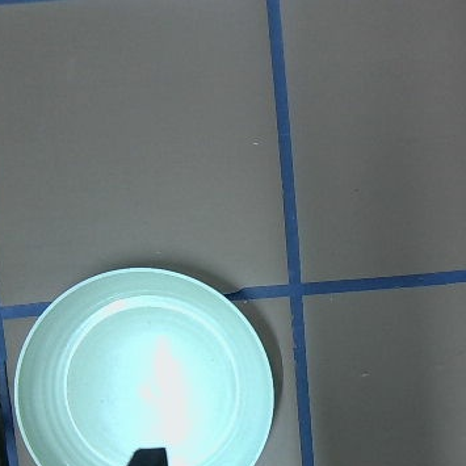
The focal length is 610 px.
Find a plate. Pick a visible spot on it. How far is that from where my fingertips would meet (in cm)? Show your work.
Where the fingertips would meet: at (352, 460), depth ≈ 15.9 cm
Plate: at (142, 359), depth ≈ 48.5 cm
Forward = object depth − fingertip depth = 48.5 − 15.9 = 32.6 cm
Right of the fingertips ≈ -14.2 cm
Down from the fingertips ≈ -0.1 cm
Distance = √(forward² + right² + down²) = √(32.6² + (-14.2)² + (-0.1)²) = 35.6 cm
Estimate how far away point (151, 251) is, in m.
0.48
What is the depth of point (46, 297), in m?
0.48
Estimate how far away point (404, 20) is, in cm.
46.5
